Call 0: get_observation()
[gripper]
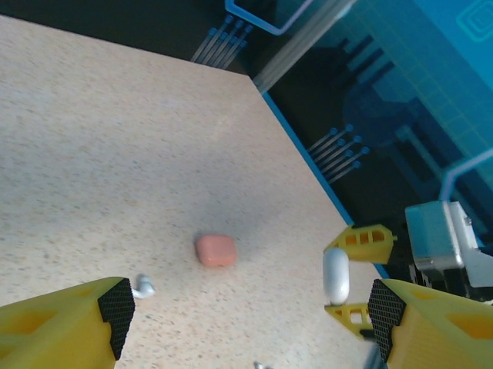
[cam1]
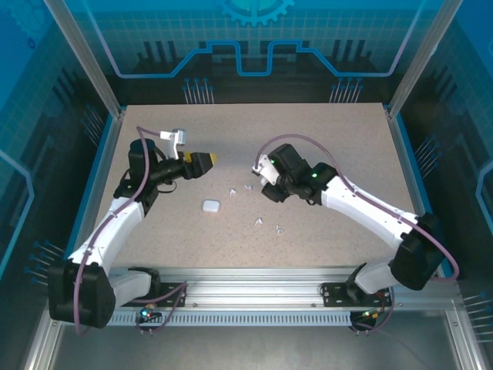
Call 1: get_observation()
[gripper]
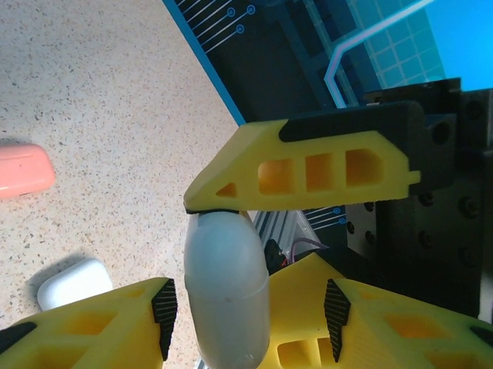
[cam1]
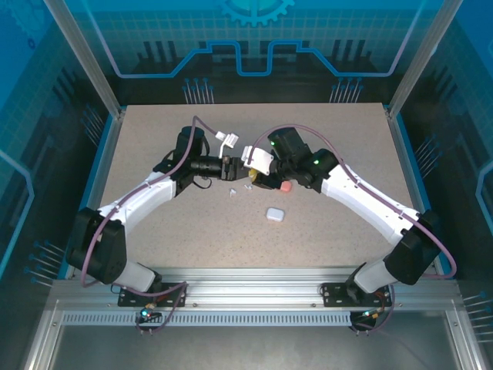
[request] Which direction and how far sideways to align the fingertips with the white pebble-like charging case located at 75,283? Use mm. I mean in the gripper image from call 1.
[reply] 151 millimetres to the left
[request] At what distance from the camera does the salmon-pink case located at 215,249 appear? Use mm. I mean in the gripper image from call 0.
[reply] 404 millimetres
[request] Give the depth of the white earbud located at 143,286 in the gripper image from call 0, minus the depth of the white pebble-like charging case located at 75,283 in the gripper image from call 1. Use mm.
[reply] 66 millimetres
